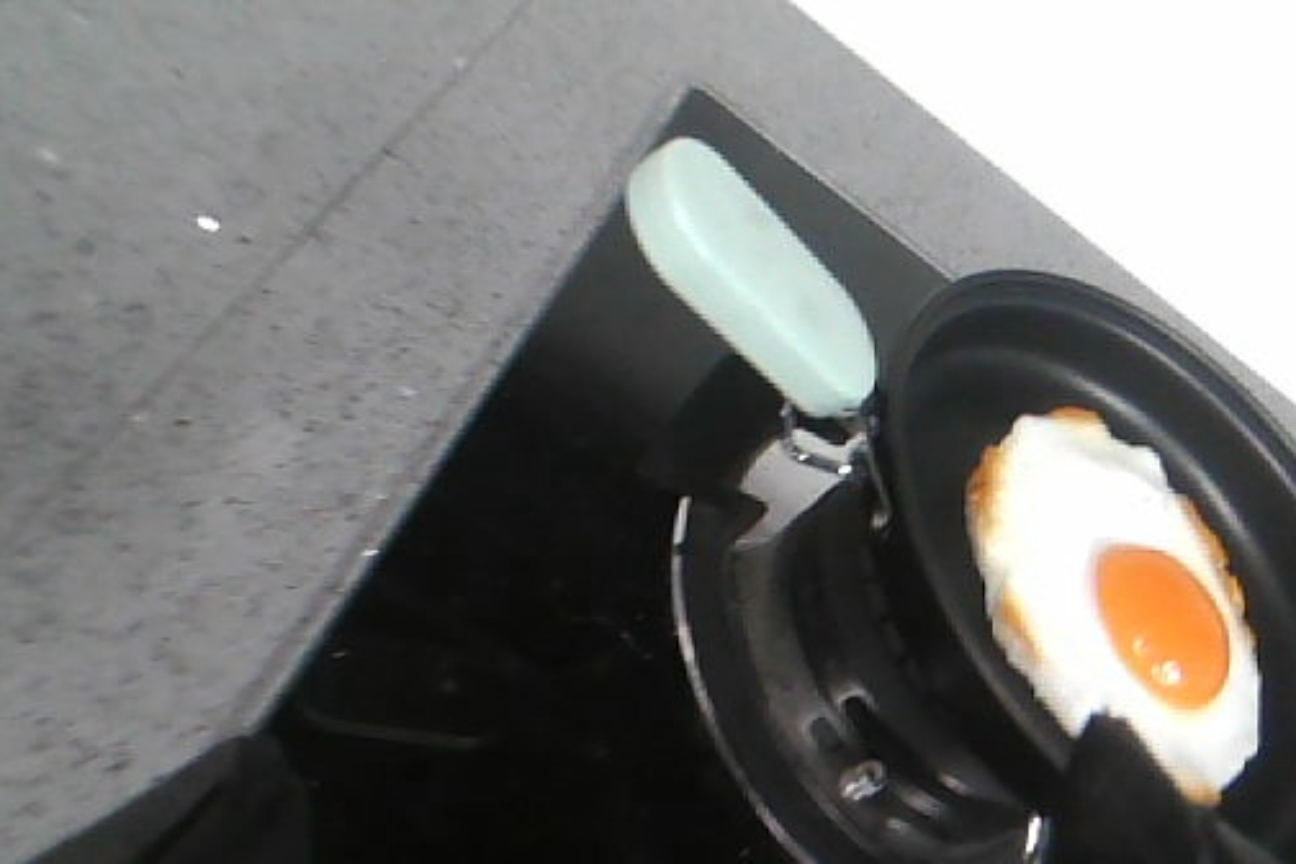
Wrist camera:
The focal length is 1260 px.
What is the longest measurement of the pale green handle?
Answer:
~62 mm
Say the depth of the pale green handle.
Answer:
~222 mm
